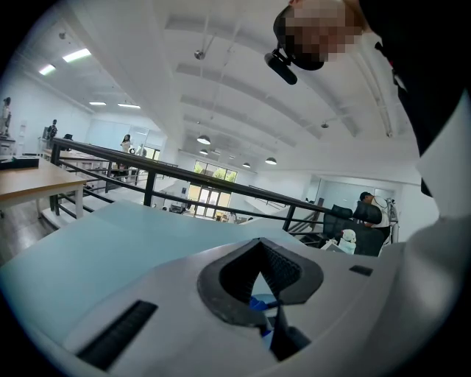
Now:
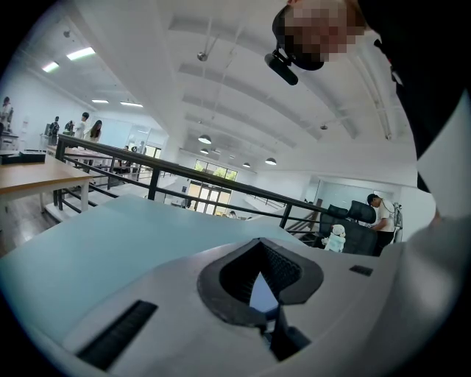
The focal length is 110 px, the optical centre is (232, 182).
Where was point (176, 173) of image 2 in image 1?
[175, 176]
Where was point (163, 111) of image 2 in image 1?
[161, 112]
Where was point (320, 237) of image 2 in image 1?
[324, 239]
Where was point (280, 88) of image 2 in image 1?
[279, 87]
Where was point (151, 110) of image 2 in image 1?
[149, 111]
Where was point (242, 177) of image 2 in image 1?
[242, 178]
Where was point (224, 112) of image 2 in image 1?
[223, 112]
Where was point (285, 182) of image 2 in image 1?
[286, 181]
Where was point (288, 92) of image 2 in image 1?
[287, 91]
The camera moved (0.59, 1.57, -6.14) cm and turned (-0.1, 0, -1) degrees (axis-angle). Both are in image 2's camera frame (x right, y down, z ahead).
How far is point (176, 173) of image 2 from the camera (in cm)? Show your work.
In image 1: (175, 176)
Lens distortion: small
Corrected for the turn = (175, 176) rotated by (0.1, 0, 1) degrees = (175, 175)
Disparity in y = 175 - 173 = 2 px, too small to triangulate
Estimated depth: about 84.9 cm
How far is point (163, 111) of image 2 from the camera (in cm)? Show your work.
In image 1: (161, 112)
Lens distortion: too large to triangulate
Estimated depth: about 311.7 cm
